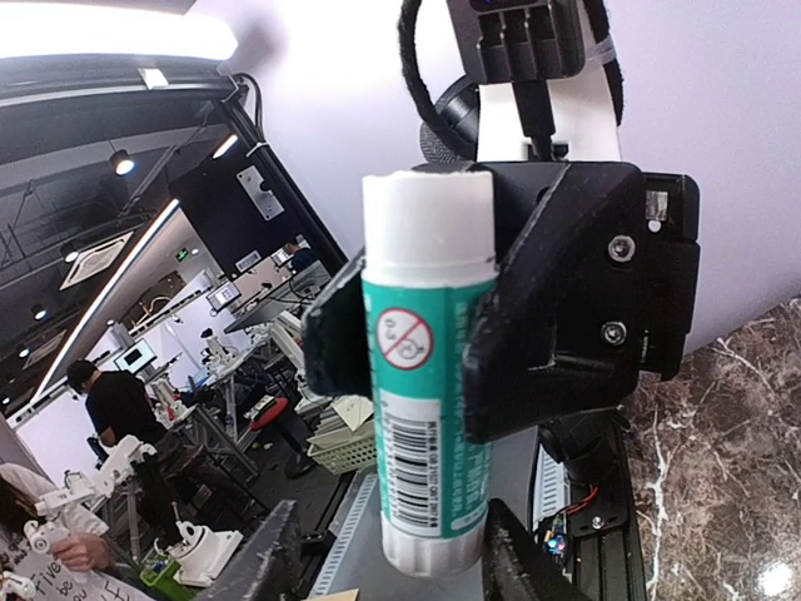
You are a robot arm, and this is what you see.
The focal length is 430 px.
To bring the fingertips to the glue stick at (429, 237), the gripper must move 0.6 cm right, 6.9 cm up and 0.2 cm back.
